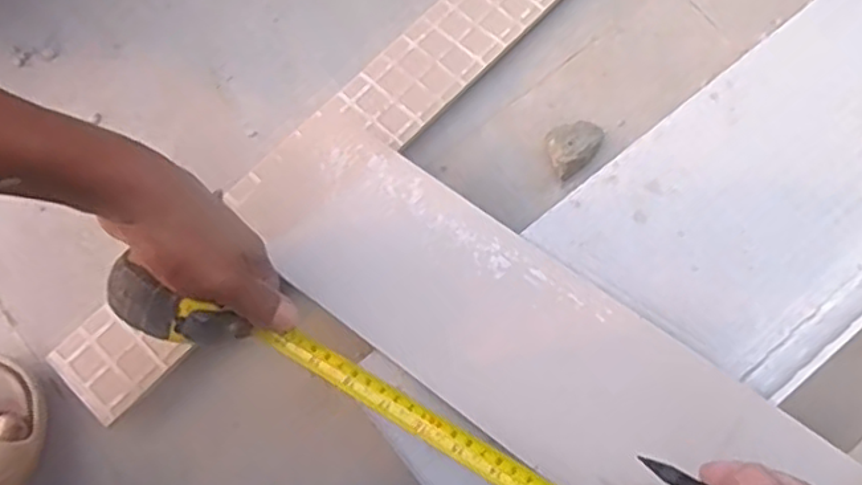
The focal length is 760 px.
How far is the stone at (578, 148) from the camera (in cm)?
61.0
